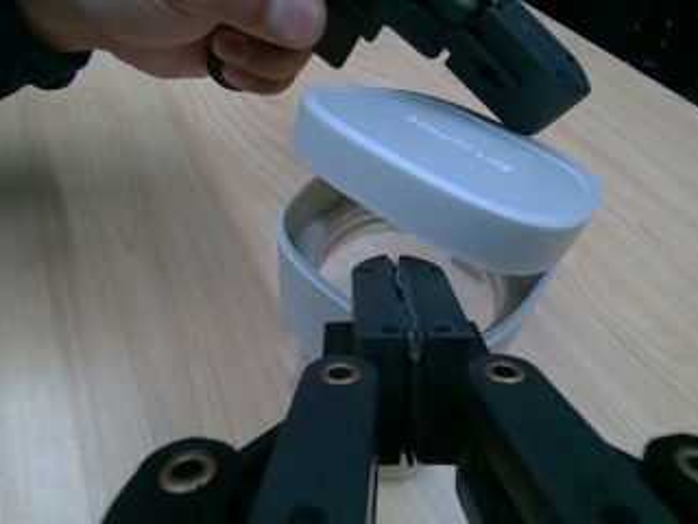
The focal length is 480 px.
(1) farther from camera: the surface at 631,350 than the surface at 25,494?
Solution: yes
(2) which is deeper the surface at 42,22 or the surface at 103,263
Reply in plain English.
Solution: the surface at 103,263
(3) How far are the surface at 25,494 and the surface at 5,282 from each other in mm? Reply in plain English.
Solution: They're about 109 millimetres apart.
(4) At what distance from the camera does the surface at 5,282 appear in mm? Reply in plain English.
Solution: 237 millimetres.
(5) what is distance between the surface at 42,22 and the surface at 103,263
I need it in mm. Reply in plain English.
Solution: About 114 millimetres.
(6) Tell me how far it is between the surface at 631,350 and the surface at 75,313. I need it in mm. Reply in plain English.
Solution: Roughly 280 millimetres.
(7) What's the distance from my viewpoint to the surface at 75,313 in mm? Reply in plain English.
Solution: It's 229 millimetres away.
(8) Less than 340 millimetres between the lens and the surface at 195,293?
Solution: yes
